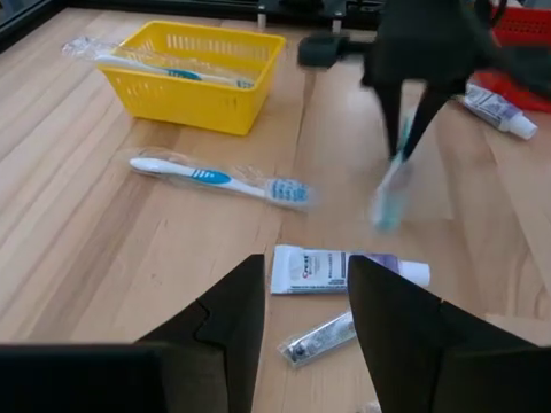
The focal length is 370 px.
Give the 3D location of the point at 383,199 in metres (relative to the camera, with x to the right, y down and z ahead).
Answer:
(0.088, -0.006, 0.303)

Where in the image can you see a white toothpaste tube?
[341, 272]

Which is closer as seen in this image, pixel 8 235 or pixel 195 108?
pixel 8 235

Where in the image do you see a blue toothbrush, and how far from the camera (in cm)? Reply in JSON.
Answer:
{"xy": [220, 180], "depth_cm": 30.0}

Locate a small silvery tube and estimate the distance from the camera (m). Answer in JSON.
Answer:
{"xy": [318, 337], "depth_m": 0.215}

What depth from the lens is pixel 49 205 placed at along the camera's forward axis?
28.7 centimetres

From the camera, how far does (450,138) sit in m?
0.36

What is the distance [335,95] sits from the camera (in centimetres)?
40.8

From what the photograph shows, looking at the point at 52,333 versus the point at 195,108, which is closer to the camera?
the point at 52,333

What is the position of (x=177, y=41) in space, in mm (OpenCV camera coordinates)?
(-107, -179, 404)

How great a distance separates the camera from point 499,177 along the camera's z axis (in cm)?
32.5

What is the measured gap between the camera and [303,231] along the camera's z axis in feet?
0.91

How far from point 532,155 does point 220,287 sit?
37.3cm

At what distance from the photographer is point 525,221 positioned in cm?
29.0

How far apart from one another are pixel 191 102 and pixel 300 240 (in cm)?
16.4

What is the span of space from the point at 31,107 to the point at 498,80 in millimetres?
488

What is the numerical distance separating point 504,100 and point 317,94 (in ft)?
0.63

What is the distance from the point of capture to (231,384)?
0.07 metres

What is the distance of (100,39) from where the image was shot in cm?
49.0

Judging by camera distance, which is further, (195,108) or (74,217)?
(195,108)
